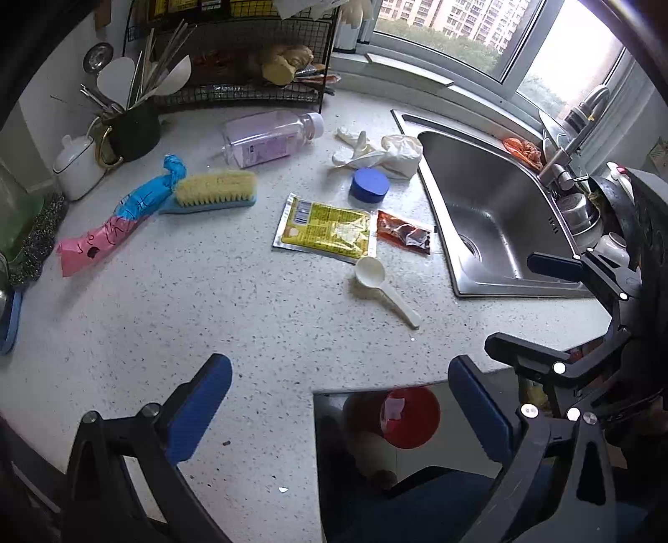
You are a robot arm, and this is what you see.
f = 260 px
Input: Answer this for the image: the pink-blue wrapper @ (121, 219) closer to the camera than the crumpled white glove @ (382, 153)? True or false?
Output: True.
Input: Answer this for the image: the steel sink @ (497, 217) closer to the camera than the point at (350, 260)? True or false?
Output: False.
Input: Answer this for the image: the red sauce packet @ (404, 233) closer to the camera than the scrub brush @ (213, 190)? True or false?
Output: False.
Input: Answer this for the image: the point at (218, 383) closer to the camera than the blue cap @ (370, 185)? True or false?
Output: True.
